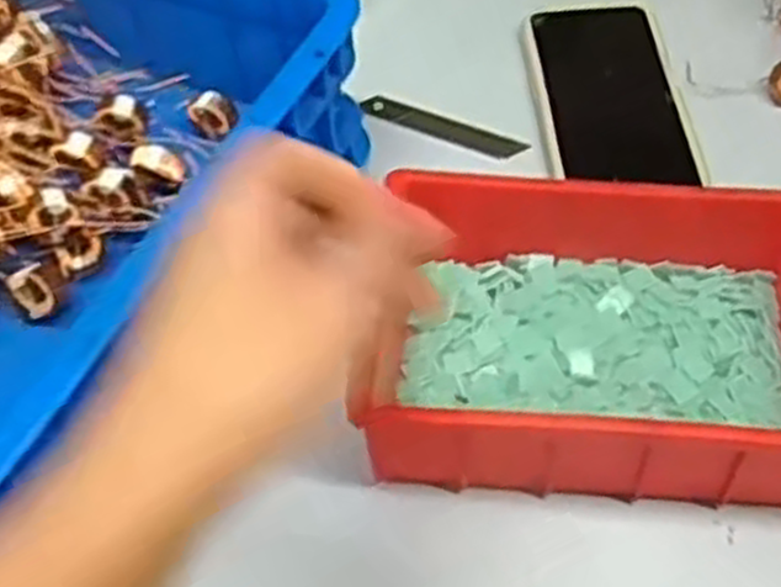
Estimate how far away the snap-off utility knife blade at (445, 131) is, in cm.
54.8
